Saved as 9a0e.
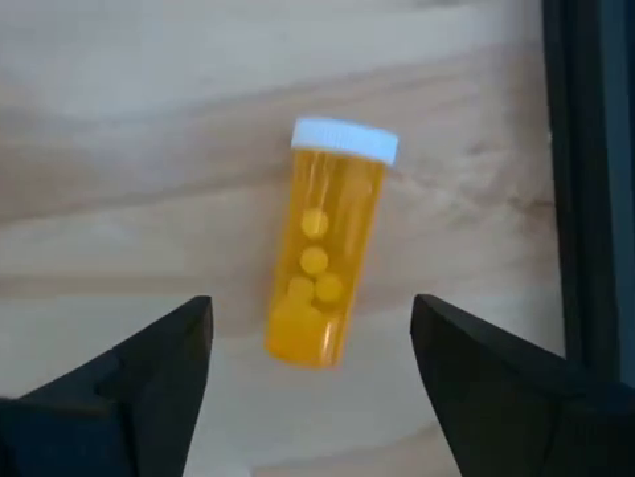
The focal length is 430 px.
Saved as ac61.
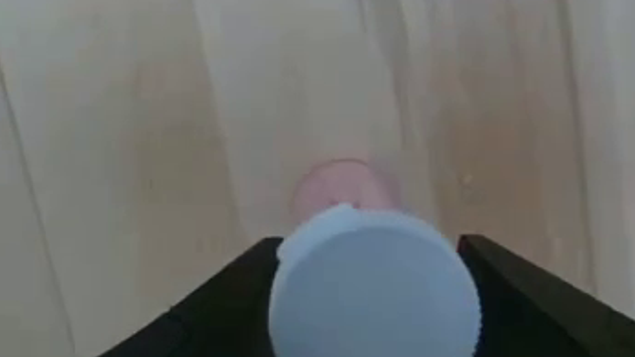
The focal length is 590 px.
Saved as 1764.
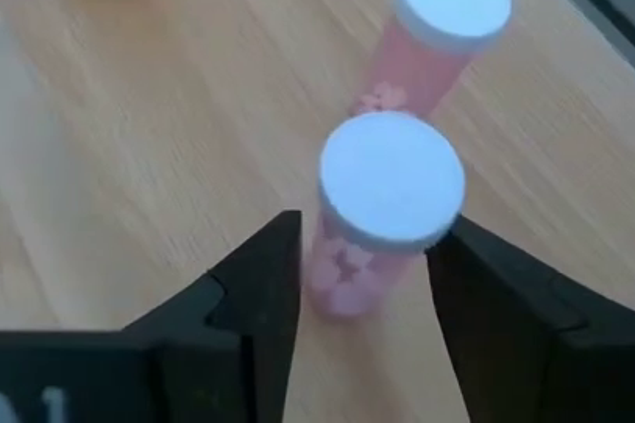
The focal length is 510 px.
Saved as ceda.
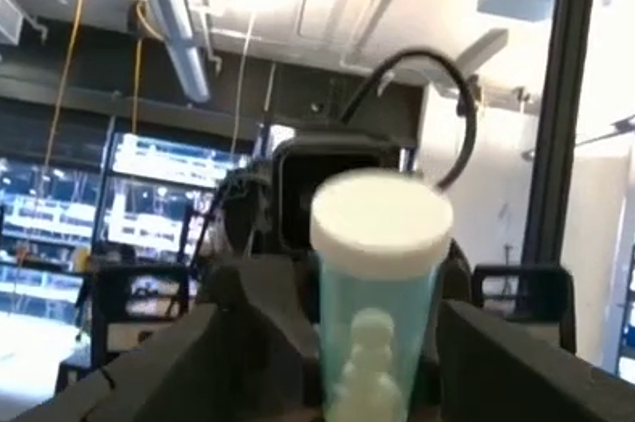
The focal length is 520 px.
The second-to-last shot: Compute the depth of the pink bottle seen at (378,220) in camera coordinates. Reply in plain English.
Maybe 0.085 m.
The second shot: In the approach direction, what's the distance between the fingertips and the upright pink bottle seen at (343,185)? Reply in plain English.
I'd say 0.025 m.
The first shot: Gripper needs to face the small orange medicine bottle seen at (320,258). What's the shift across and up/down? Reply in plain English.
Correction is 0.002 m to the right and 0.010 m up.
